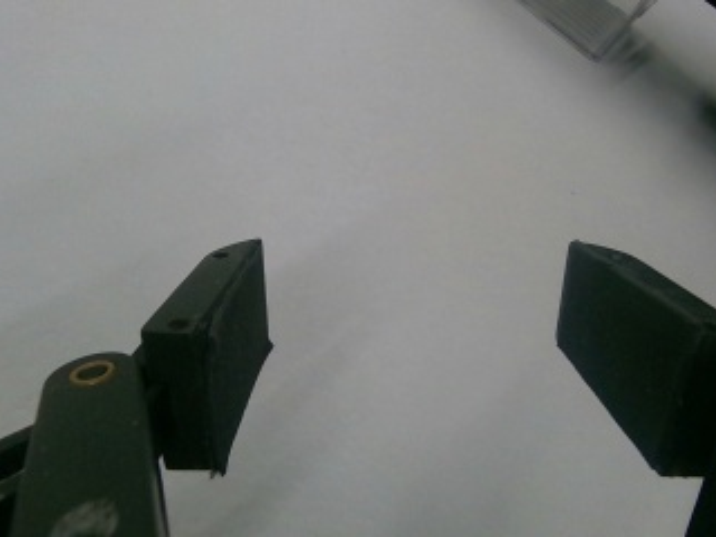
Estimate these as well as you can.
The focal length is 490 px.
### Camera distance of point x=95, y=265?
About 6.3 in.

### Depth check: which is nearer the camera, point x=654, y=253 or point x=7, y=291?
Point x=7, y=291.

### What's the depth of point x=699, y=291 in this frame?
About 9.8 in.

### How far does point x=242, y=430 lie from the point of view of this shot?
About 5.9 in.

### Tell me how far into the scene point x=549, y=97 sits, measured from the camera.
About 11.5 in.

### Please report the distance between the lens and point x=426, y=171.
About 9.0 in.

### What's the distance between point x=654, y=253 and point x=242, y=430?
About 8.9 in.

